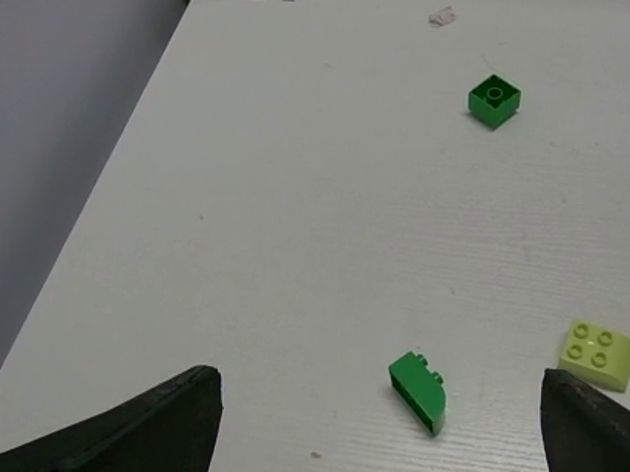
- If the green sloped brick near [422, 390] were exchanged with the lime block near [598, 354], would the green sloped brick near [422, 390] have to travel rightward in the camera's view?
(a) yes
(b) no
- (a)
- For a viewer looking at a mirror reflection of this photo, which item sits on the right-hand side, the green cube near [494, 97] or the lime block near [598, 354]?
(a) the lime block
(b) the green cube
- (b)
